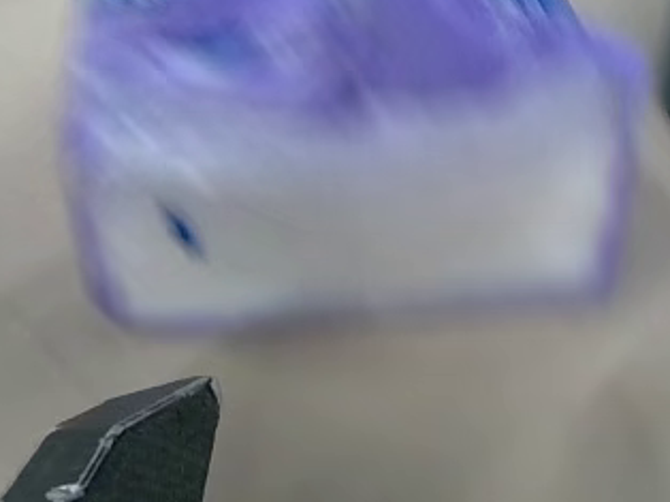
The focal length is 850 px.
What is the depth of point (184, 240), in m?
0.139
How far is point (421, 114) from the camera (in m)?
0.133
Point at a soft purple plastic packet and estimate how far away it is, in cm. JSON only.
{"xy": [342, 118], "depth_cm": 13.2}
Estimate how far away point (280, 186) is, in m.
0.135
